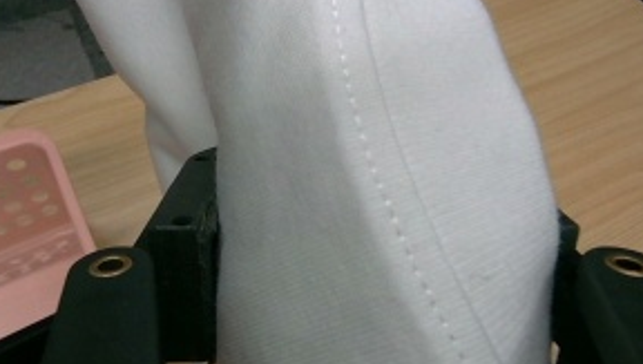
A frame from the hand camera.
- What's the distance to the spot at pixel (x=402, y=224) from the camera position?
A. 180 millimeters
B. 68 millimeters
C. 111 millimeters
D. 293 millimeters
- B. 68 millimeters
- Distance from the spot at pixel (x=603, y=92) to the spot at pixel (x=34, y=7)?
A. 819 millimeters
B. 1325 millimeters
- B. 1325 millimeters
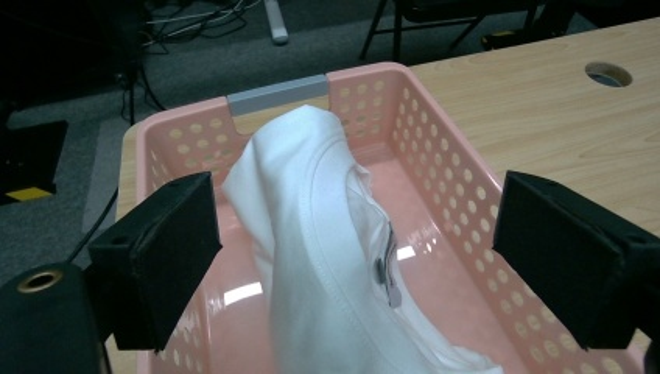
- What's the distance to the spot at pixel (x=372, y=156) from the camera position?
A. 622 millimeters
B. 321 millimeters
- B. 321 millimeters
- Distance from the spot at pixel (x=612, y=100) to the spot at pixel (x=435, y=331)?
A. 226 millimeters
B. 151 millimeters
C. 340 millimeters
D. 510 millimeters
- C. 340 millimeters
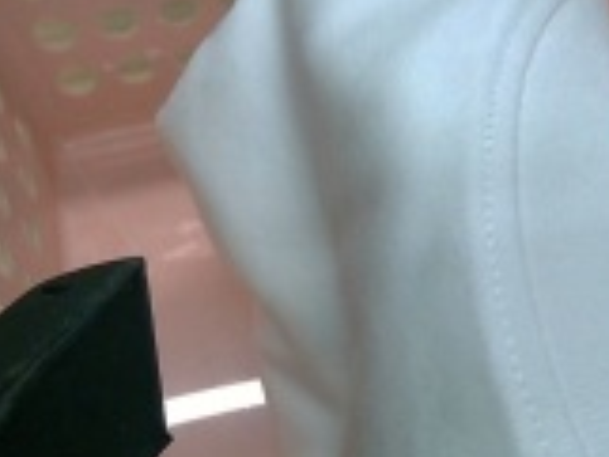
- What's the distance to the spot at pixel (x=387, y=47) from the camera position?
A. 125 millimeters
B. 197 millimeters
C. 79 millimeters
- A. 125 millimeters
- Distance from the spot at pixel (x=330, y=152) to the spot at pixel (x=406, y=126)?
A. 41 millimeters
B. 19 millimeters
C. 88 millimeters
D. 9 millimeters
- B. 19 millimeters
